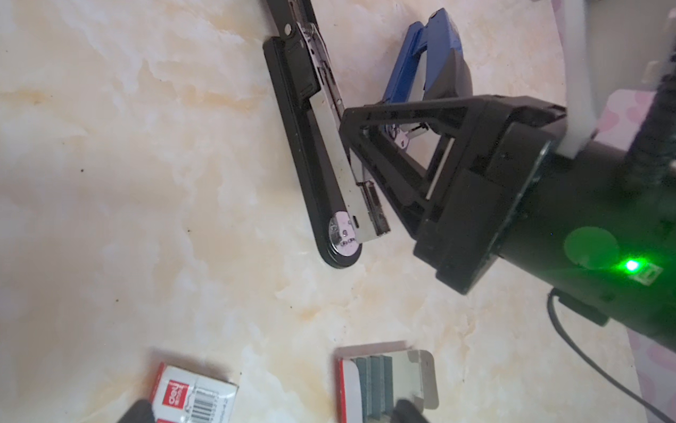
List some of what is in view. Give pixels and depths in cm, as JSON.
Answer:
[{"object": "green light", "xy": [631, 265], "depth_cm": 14.4}]

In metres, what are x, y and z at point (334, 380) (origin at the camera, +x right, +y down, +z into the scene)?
(-0.005, 0.099, 0.228)

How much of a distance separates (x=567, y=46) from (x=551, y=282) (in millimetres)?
85

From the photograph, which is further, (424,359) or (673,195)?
(424,359)

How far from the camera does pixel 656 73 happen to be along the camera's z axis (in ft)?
0.418

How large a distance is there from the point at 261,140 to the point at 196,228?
7.1cm

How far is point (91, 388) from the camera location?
5.36 inches

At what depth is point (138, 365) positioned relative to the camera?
0.151 meters

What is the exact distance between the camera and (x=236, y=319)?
0.189 metres

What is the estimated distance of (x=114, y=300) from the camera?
0.487 ft

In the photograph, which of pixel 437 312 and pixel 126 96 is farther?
pixel 437 312

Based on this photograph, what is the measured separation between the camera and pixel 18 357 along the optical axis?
12.1cm

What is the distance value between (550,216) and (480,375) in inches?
9.11

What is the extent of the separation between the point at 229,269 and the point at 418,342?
0.169 m

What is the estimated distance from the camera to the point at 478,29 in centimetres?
48.5

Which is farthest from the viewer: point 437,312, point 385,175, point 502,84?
point 502,84

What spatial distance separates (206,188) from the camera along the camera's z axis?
0.191 metres

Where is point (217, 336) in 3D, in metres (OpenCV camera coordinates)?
(-0.064, 0.062, 0.180)
